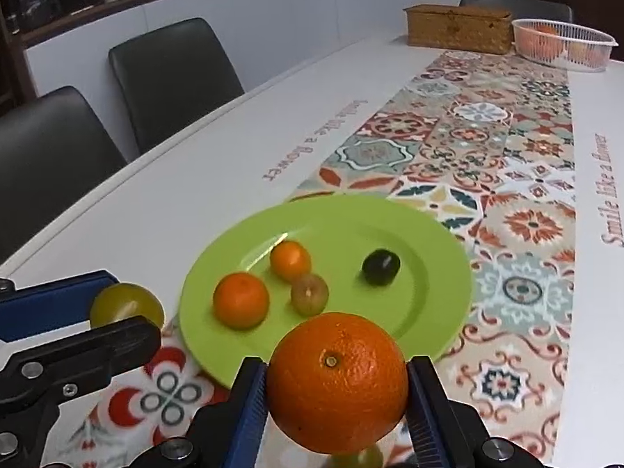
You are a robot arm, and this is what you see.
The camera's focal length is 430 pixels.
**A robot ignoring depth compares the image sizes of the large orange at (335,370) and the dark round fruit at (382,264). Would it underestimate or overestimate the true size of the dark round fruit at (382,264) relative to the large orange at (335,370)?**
Underestimate.

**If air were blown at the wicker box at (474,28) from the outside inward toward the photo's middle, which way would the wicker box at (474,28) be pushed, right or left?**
Left.

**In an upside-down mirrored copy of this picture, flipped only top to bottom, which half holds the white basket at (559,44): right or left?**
Right.

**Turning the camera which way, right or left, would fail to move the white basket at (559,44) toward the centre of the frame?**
Left.

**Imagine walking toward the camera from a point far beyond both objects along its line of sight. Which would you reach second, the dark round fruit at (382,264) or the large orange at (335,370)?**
The large orange.

